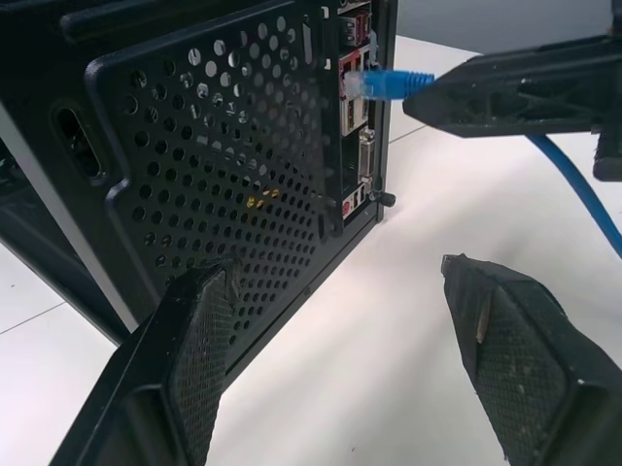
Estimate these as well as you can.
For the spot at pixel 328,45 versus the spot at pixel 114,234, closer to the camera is the spot at pixel 114,234.
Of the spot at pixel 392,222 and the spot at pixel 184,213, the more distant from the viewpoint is the spot at pixel 392,222.
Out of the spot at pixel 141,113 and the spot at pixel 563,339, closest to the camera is the spot at pixel 563,339.
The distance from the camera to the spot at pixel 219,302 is 8.7 centimetres.
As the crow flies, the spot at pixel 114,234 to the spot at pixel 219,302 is 5.3 centimetres.
